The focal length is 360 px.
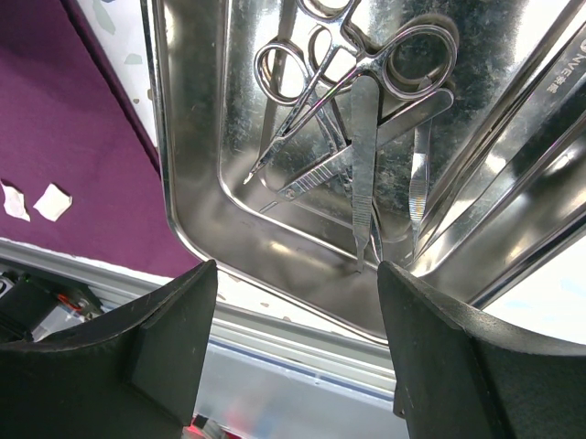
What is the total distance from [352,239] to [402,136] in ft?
0.257

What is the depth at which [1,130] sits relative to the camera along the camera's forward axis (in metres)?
0.281

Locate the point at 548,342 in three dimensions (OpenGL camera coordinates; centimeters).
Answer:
(4.4, -2.1, -6.4)

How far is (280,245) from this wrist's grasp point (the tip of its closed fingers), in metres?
0.088

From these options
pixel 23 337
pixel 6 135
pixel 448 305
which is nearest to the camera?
pixel 448 305

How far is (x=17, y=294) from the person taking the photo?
1.608 ft

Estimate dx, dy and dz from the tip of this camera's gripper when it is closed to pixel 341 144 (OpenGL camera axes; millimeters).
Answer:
(21, 56, -21)

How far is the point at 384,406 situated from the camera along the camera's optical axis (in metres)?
0.387

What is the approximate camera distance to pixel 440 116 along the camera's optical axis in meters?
0.146

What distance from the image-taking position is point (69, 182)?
298mm

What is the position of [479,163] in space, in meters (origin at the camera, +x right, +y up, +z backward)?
(0.076, 0.026, -0.151)

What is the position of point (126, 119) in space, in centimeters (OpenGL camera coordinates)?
(-10.5, 6.4, -21.6)

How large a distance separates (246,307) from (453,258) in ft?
0.696

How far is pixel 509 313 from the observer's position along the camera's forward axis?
0.218 m

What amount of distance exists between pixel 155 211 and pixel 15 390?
0.802 ft

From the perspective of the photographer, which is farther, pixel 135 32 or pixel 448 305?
pixel 135 32

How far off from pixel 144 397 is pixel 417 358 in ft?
0.230

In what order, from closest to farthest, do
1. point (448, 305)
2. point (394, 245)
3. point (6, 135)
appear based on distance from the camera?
1. point (448, 305)
2. point (394, 245)
3. point (6, 135)

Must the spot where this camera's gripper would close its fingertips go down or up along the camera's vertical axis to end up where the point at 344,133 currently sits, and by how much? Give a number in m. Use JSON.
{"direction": "up", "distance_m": 0.060}

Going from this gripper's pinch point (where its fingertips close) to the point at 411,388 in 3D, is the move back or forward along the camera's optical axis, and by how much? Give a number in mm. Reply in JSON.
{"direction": "back", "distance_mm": 45}

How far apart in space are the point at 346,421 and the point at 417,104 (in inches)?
17.52

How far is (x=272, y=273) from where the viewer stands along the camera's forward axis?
0.221 meters

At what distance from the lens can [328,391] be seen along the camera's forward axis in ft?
1.374

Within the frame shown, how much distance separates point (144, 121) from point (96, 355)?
0.189 metres

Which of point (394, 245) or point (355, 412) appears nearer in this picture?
point (394, 245)

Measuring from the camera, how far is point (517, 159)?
14.6 centimetres

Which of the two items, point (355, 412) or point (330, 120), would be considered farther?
point (355, 412)
